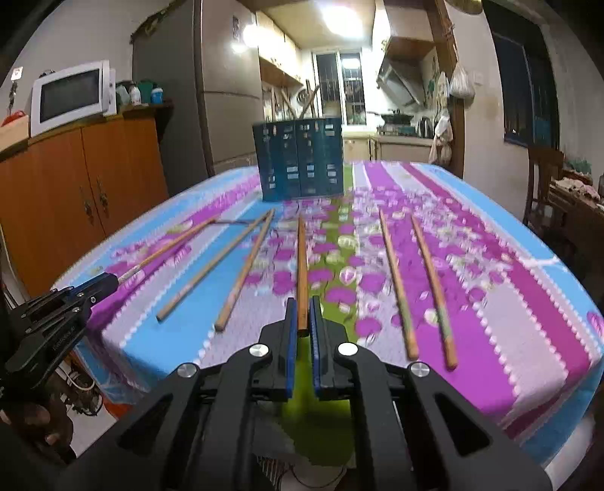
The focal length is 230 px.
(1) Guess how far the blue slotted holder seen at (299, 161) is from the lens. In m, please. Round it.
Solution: 0.36 m
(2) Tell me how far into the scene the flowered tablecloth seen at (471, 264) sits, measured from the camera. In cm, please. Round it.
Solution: 19 cm
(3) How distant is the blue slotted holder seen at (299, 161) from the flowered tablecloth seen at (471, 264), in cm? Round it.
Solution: 29 cm
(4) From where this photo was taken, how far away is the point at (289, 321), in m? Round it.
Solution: 0.10 m
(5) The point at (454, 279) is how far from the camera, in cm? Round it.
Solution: 17 cm
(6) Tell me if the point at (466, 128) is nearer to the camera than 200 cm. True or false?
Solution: true
